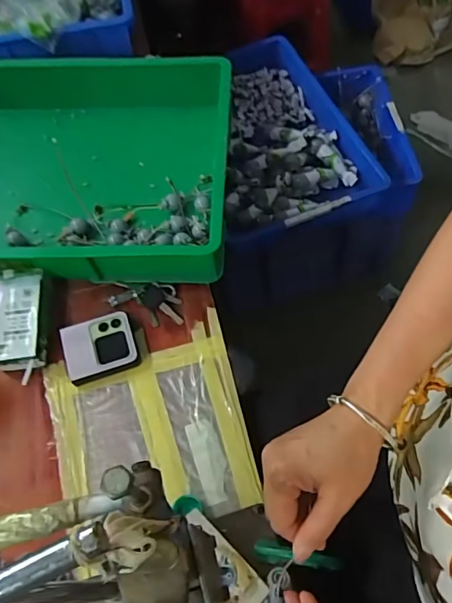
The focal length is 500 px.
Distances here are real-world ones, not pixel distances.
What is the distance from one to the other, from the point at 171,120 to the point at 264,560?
0.716 metres

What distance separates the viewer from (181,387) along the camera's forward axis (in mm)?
631

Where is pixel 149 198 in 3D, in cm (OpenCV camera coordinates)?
(-11.7, -15.7, 80.5)

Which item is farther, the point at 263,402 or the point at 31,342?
the point at 263,402

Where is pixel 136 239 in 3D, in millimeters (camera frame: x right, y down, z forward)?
(-127, -87, 743)

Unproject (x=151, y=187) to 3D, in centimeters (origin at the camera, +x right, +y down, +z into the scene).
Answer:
(-11.5, -17.6, 81.6)

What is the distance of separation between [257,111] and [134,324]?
856 mm

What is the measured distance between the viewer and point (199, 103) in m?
0.902

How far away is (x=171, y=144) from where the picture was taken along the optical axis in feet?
2.876

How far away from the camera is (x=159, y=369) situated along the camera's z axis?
64.9cm

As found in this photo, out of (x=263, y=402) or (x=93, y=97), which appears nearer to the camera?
(x=93, y=97)

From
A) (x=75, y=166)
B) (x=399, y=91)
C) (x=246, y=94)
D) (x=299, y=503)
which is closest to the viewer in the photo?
(x=299, y=503)

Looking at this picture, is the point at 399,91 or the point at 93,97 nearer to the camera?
the point at 93,97

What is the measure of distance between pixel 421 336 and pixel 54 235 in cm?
60.4

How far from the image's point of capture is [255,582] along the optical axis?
460 mm

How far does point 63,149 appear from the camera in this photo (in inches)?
34.44

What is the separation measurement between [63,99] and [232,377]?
0.594 meters

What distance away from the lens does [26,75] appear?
2.920 feet

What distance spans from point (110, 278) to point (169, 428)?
9.12 inches

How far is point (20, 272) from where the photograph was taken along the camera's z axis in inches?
28.79

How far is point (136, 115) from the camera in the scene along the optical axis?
907 millimetres

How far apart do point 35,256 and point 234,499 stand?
15.66 inches

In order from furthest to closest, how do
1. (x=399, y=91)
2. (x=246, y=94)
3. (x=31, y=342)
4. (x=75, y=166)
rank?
(x=399, y=91)
(x=246, y=94)
(x=75, y=166)
(x=31, y=342)
